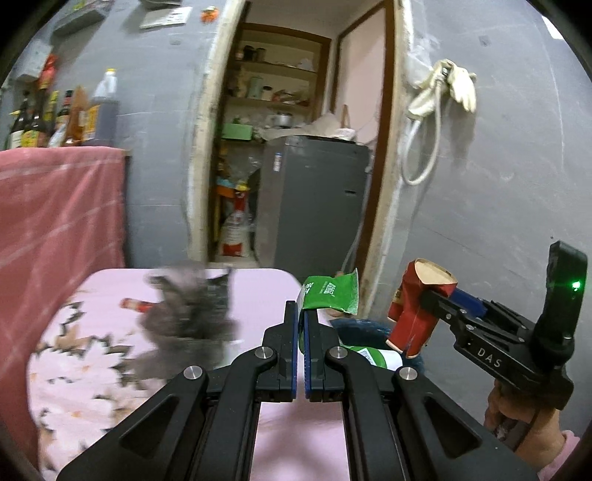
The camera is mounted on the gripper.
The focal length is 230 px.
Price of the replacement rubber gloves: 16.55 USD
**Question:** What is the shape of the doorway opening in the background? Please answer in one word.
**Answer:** Rectangular

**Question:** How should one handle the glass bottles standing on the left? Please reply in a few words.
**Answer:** Gently, keeping them upright.

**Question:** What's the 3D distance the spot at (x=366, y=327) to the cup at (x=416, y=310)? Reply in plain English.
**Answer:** Straight line: 36.1 cm.

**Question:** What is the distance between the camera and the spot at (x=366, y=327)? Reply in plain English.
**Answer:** Its depth is about 50.8 cm.

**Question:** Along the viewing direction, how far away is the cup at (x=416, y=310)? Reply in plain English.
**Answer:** Somewhere near 17.8 cm.

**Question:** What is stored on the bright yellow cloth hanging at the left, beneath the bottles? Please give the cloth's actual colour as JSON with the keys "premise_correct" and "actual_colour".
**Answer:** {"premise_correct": false, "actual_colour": "pink"}

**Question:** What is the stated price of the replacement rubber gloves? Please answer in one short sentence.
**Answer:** The replacement rubber gloves cost 16.55 USD.

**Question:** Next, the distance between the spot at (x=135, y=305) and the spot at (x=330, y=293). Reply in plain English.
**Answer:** It comes to 32.4 cm.

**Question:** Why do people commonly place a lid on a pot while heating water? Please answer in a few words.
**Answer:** To make it boil faster.

